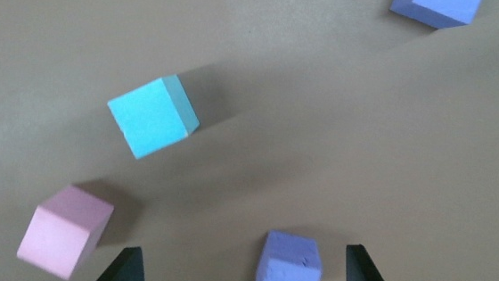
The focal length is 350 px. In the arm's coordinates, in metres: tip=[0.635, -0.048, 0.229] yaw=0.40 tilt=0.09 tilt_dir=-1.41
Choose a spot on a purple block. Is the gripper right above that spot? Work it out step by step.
Purple block: at (289, 271)
Going straight down, the gripper lands at: (261, 135)
Gap right in the picture ≈ 0.029 m
Gap up in the picture ≈ -0.136 m
Picture right, in the arm's axes = (cos(yaw), sin(yaw)) = (cos(0.40), sin(0.40)) = (0.921, 0.389)
Picture up, in the arm's axes = (-sin(yaw), cos(yaw)) = (-0.389, 0.921)
Move = gap right × picture right + gap up × picture up = 0.029 × (0.921, 0.389) + (-0.136) × (-0.389, 0.921) = (0.080, -0.114) m
Target = tip + move = (0.635, -0.048) + (0.080, -0.114) = (0.715, -0.162) m
Distance to move = √(0.080² + (-0.114)²) = 0.139 m
Lined up (within 0.02 m)? 0.139 ≥ 0.02, so no
